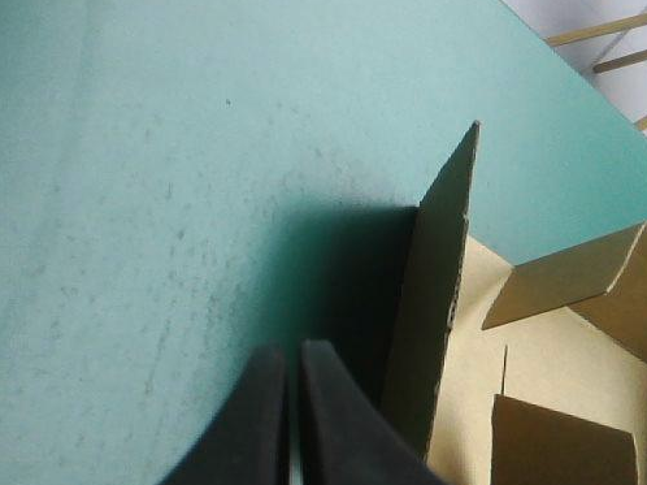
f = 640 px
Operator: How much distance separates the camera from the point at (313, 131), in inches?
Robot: Approx. 15.2in.
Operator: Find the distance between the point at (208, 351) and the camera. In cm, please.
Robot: Approx. 31.0cm.
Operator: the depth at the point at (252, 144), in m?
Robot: Approx. 0.354m.
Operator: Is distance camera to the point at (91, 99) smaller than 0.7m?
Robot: Yes.
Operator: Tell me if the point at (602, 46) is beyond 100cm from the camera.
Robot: Yes.
